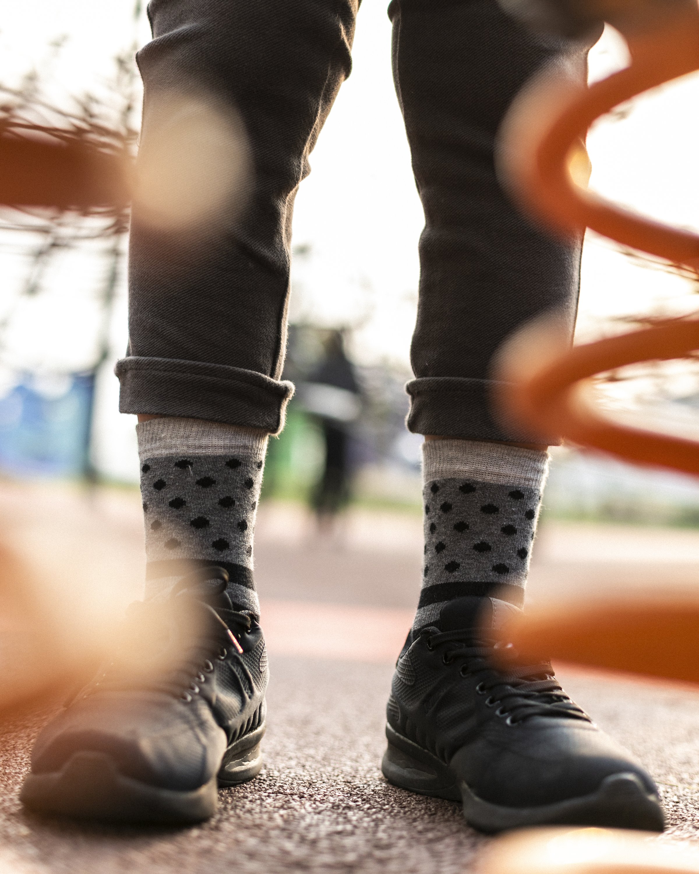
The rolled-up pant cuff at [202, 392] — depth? 827 millimetres
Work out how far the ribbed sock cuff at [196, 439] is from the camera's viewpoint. 838 millimetres
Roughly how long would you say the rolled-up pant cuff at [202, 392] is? 116 millimetres
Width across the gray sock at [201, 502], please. 81 millimetres
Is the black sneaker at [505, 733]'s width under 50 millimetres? No
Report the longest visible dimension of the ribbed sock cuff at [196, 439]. 90 millimetres
